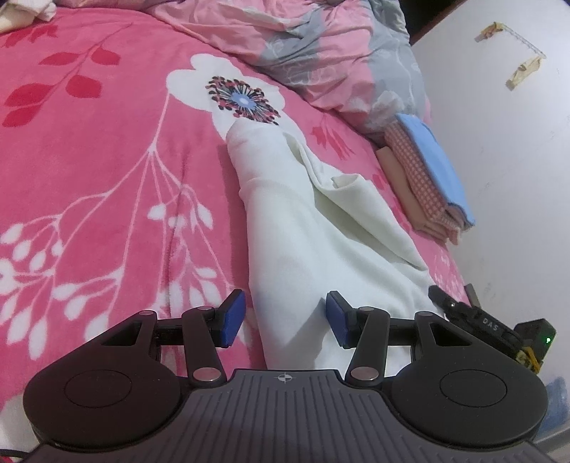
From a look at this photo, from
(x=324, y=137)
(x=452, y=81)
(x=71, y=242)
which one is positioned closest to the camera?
(x=71, y=242)

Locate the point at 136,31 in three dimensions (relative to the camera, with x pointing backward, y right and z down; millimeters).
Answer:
(-292, -251, -341)

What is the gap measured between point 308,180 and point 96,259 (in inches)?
6.68

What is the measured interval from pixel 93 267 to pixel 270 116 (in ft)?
1.143

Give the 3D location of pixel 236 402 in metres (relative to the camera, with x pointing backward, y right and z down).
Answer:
(-0.052, -0.012, 0.038)

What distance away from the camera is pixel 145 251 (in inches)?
6.20

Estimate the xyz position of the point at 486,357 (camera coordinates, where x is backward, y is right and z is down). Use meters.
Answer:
(-0.056, 0.059, 0.036)

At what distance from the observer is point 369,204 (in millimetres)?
224

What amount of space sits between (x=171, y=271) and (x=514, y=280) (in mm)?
1508

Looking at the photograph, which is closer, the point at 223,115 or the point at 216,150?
the point at 216,150

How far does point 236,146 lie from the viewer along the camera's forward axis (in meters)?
0.214

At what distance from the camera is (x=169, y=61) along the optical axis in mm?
306

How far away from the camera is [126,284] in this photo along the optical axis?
138mm

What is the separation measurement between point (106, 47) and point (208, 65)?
0.576 feet

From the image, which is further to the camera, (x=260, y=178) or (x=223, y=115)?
(x=223, y=115)

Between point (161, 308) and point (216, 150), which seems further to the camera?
point (216, 150)

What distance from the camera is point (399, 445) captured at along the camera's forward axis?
37 mm

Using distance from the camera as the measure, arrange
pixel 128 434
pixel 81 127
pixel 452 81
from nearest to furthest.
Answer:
pixel 128 434
pixel 81 127
pixel 452 81

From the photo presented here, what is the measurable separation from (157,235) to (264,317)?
94 millimetres

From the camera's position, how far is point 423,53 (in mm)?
1487

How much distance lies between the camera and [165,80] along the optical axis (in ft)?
0.914

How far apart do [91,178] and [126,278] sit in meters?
0.085

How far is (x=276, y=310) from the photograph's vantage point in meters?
0.143
